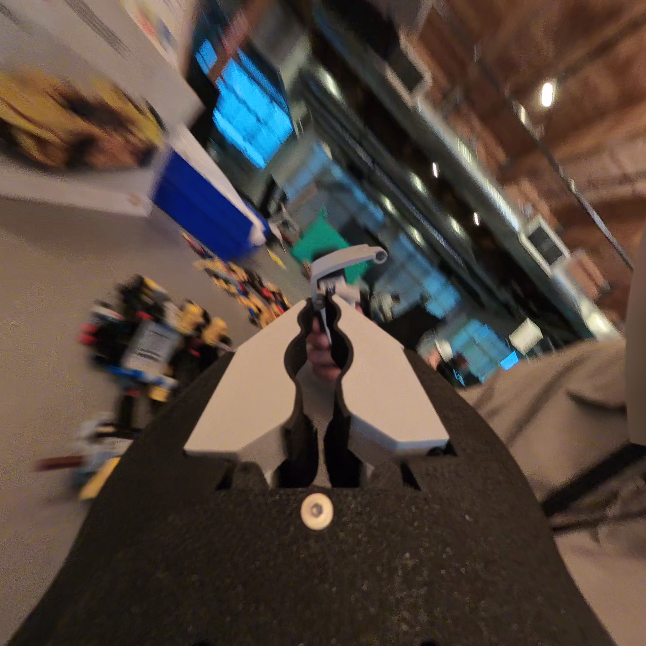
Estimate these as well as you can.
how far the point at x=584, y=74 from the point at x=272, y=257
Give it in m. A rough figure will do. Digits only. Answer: 3.5
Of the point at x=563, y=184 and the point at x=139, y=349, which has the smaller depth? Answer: point at x=139, y=349
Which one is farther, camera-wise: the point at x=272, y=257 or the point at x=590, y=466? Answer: point at x=272, y=257
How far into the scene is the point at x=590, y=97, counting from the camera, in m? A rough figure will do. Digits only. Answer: 2.5
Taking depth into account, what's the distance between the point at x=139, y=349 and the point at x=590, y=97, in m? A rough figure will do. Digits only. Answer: 4.1
